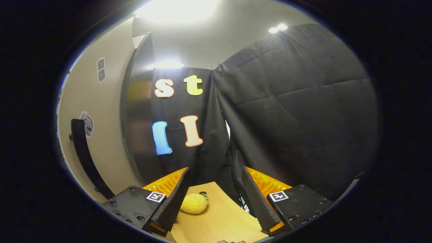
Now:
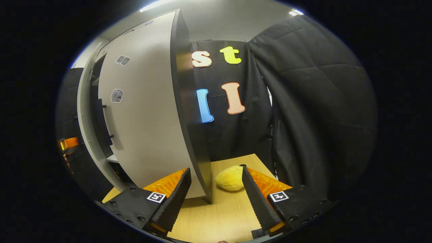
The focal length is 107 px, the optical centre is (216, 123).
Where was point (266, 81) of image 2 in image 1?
[224, 113]
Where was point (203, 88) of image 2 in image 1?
[162, 120]
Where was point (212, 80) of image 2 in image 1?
[172, 112]
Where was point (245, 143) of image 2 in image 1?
[205, 173]
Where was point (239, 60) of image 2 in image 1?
[201, 91]
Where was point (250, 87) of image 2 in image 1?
[209, 120]
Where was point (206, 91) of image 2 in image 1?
[164, 123]
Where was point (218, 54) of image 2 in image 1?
[182, 84]
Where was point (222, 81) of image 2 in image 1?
[181, 114]
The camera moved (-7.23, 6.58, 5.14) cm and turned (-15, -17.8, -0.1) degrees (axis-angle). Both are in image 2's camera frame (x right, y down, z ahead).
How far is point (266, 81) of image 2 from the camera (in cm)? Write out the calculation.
Same point in image 1: (224, 113)
Lens distortion: too large to triangulate
Estimated depth ≈ 81.2 cm
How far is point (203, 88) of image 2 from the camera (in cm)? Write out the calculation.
Same point in image 1: (162, 120)
Lens distortion: too large to triangulate
Estimated depth ≈ 80.2 cm
